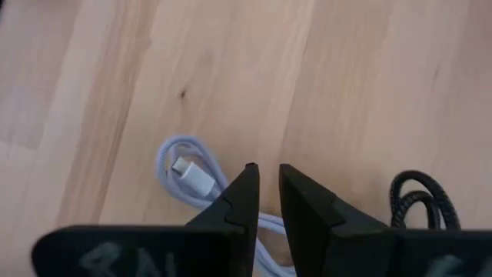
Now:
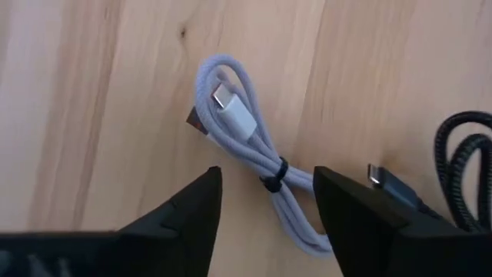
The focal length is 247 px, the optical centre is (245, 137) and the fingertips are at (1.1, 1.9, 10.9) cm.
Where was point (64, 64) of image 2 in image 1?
[91, 116]
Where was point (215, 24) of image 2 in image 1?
[208, 88]
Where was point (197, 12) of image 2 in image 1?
[194, 77]
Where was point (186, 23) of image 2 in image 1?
[186, 87]
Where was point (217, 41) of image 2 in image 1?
[210, 102]
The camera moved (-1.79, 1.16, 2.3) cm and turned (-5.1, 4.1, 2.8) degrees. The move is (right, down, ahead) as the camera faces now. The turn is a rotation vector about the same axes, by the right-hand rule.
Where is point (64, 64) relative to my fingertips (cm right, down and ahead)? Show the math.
Same point in image 1: (91, 116)
Lens distortion: small
Without the rotation = (91, 116) rotated by (5.1, -4.1, -2.8) degrees = (62, 101)
Disparity in y = 101 − 64 = 37 px
Pixels from centre = 101 − 137 = -36 px
Depth = (focal length × move down − pixels from centre × move ahead) / disparity = (247 × 1.16 − (-36) × 2.3) / 37 = (286.52 − (-82.8)) / 37 = 369.32 / 37 = 10.0 cm
Right of the camera = (x − centre x) × depth / focal length = (64 − 245) × 10.0 / 247 = -7.3 cm
Down from the camera = (y − centre y) × depth / focal length = (64 − 137) × 10.0 / 247 = -3.0 cm
Offset = (right, down, depth) − fingertips = (-7.3, -3.0, 10.0) − (1.1, 1.9, 10.9) = (-8.4, -4.9, -0.9) cm
Would the fingertips close on that exact spot? no
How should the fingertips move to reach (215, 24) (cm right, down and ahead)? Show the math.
Same point in image 1: (208, 88)
Lens distortion: small
Without the rotation = (208, 88) rotated by (5.1, -4.1, -2.8) degrees = (186, 66)
Disparity in y = 66 − 24 = 42 px
Pixels from centre = 66 − 137 = -71 px
Depth = (focal length × move down − pixels from centre × move ahead) / disparity = (247 × 1.16 − (-71) × 2.3) / 42 = (286.52 − (-163.3)) / 42 = 449.82 / 42 = 10.7 cm
Right of the camera = (x − centre x) × depth / focal length = (215 − 245) × 10.7 / 247 = -1.3 cm
Down from the camera = (y − centre y) × depth / focal length = (24 − 137) × 10.7 / 247 = -4.9 cm
Offset = (right, down, depth) − fingertips = (-1.3, -4.9, 10.7) − (1.1, 1.9, 10.9) = (-2.4, -6.8, -0.2) cm
Would the fingertips close on that exact spot? no
